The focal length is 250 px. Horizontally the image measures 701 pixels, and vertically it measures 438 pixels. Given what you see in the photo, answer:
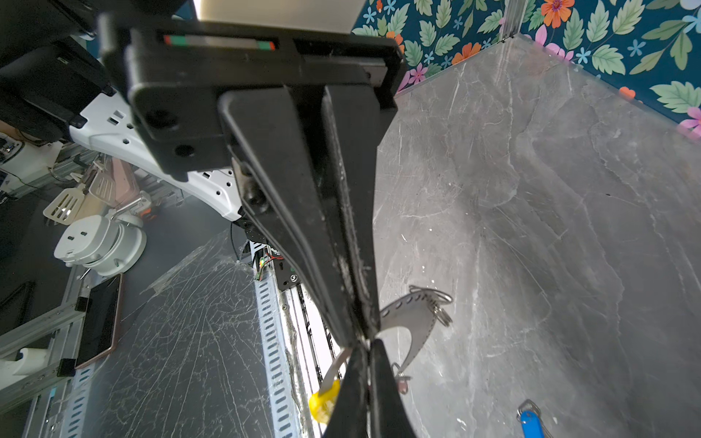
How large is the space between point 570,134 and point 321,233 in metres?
0.61

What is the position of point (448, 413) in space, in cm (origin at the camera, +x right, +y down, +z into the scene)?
(10.8, 25.6, 33.1)

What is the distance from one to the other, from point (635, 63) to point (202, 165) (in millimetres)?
776

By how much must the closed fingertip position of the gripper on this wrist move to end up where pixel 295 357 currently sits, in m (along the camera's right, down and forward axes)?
(-0.116, 0.173, 0.307)

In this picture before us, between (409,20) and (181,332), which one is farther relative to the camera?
(409,20)

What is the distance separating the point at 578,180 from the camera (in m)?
0.45

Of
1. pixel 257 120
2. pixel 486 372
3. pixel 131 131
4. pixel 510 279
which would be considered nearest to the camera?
pixel 257 120

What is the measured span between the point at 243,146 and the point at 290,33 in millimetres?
43

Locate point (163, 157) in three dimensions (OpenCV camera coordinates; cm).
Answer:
(-7.7, -1.9, 9.2)

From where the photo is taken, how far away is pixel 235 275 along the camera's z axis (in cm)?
49.8

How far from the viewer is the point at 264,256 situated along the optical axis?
0.51 m

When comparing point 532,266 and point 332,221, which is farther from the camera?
point 532,266

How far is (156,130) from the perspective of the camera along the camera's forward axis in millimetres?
74

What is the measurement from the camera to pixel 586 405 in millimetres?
307

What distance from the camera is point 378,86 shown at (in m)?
0.12

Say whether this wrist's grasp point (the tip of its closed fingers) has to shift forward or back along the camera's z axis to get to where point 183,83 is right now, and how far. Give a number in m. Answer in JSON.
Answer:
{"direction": "back", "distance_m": 0.028}

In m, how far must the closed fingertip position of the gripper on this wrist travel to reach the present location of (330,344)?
0.35

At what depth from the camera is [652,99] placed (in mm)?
495

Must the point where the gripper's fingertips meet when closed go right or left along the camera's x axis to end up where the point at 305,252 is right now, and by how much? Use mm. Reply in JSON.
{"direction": "left", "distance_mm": 19}

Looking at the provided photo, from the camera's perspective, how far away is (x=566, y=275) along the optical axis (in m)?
0.38

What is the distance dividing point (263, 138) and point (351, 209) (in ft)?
0.11

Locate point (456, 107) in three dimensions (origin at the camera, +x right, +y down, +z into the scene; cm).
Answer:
(21.6, -23.6, 60.0)

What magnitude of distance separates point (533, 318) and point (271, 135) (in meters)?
0.43

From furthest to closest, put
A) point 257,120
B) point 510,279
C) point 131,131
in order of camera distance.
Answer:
1. point 510,279
2. point 131,131
3. point 257,120

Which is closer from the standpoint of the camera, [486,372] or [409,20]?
[486,372]

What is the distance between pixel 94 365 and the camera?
0.47 meters

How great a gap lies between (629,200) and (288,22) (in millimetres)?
572
